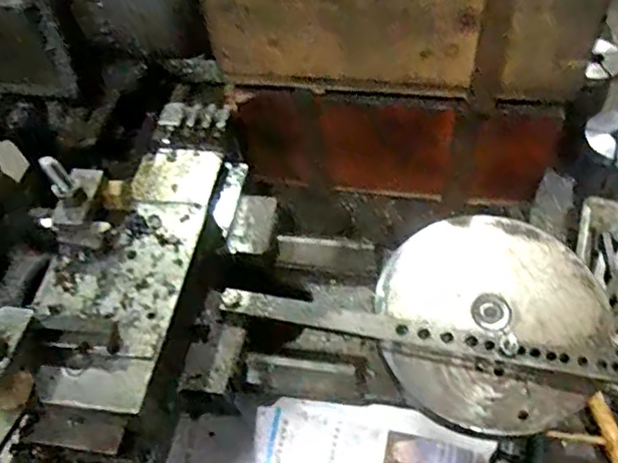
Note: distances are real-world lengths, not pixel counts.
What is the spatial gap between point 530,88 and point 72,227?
0.419 m

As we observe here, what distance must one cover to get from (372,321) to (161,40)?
461 mm

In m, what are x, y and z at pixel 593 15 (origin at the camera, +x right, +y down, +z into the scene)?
(0.232, -0.176, 0.455)

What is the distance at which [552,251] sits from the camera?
490mm

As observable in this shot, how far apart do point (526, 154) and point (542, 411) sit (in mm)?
288

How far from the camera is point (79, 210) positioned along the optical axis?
45.2 cm

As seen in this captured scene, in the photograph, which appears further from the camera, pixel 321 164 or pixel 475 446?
pixel 321 164

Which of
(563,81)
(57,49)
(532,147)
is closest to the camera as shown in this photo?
(563,81)

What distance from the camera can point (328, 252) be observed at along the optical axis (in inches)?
21.23

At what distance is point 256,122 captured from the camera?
2.418 feet

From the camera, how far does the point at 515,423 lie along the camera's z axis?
416 millimetres

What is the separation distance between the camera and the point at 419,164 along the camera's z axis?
66.9cm

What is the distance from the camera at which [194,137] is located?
590 millimetres

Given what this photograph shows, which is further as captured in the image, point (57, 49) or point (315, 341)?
point (57, 49)

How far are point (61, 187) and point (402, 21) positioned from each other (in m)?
0.318

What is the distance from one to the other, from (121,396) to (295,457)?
7.91 inches

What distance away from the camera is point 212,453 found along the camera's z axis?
1.811 ft

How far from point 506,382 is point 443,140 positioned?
28.6 centimetres

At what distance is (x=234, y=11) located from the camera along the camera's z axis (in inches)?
21.41

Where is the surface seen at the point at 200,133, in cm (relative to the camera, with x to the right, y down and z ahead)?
(-10.9, -9.9, 58.4)

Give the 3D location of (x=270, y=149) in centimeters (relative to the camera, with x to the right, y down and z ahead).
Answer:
(-5.1, -10.9, 76.5)

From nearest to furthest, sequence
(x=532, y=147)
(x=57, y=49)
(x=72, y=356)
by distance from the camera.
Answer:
(x=72, y=356) → (x=532, y=147) → (x=57, y=49)

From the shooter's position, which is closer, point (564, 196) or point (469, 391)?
point (469, 391)
